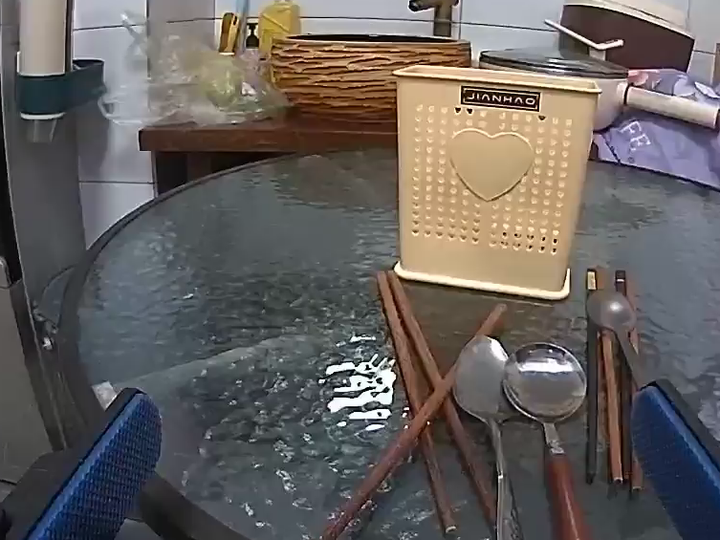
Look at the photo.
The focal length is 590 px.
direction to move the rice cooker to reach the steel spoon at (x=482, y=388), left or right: left
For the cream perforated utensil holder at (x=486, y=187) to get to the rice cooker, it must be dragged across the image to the right.
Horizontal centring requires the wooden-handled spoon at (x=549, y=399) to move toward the left.
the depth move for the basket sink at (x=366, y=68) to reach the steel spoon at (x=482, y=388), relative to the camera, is closer
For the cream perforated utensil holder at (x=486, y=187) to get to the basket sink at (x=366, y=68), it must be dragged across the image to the left.
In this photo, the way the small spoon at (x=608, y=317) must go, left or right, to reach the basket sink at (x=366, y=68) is left.
